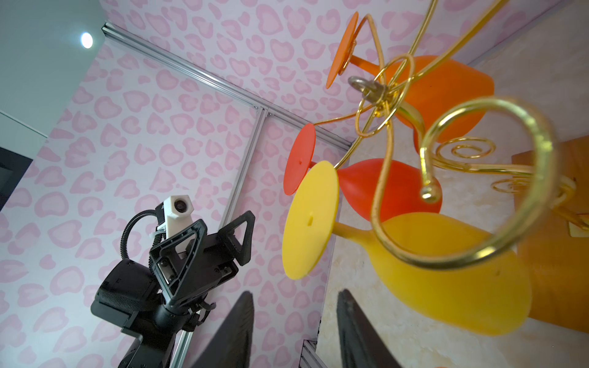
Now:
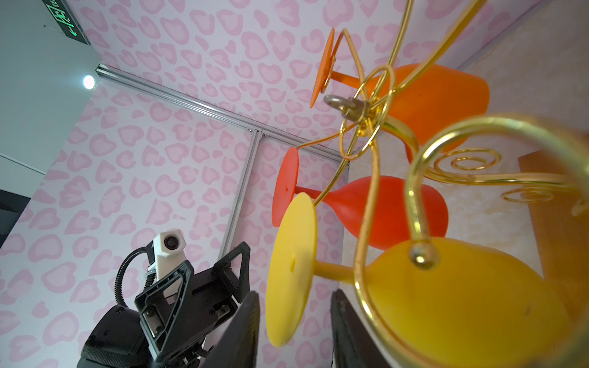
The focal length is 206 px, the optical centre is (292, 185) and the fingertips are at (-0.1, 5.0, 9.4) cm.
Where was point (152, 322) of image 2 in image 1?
[166, 271]
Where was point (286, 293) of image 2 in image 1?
[304, 244]
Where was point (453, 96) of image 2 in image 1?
[461, 90]
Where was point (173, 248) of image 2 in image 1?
[182, 211]
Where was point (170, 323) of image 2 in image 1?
[183, 272]
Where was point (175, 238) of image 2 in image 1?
[184, 202]
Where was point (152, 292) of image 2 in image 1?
[167, 245]
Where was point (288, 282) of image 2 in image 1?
[305, 234]
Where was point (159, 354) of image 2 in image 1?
[172, 298]
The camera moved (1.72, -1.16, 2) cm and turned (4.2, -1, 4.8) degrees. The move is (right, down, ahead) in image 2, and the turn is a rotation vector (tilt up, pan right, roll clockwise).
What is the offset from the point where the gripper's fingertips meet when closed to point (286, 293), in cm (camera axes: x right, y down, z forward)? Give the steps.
Same point in image 1: (304, 244)
Lens distortion: small
With the camera's turn undone = (304, 244) rotated by (-4.2, 1, -4.8) degrees = (314, 259)
Parallax in y = 259 - 293 = -34 px
Pixels from centre = 259 - 185 = 74 px
Depth = (focal length × move down - pixels from centre × move ahead) / parallax = (206 × (-1.16) - 74 × 2) / (-34) = (-238.96 - 148) / (-34) = -386.96 / (-34) = 11.4 cm
Right of the camera ≈ -0.3 cm
Down from the camera ≈ 5.6 cm
Offset = (right, down, depth) - fingertips = (-0.3, 5.6, 11.4) - (-0.1, 5.0, 9.4) = (-0.2, 0.6, 2.0) cm
If I closed now, would that point be between the fingertips? maybe
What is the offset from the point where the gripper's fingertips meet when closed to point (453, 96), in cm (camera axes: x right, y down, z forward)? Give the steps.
Same point in image 1: (461, 90)
Lens distortion: small
With the camera's turn undone = (461, 90) rotated by (-4.2, 1, -4.8) degrees = (454, 93)
Parallax in y = 93 - 96 = -3 px, too small to triangulate
Estimated depth ≈ 20.9 cm
Right of the camera ≈ 16.3 cm
Down from the camera ≈ -8.5 cm
Offset = (right, down, depth) - fingertips = (16.3, -8.5, 20.9) - (-0.1, 5.0, 9.4) = (16.4, -13.5, 11.5) cm
If I closed now, would that point be between the fingertips? no
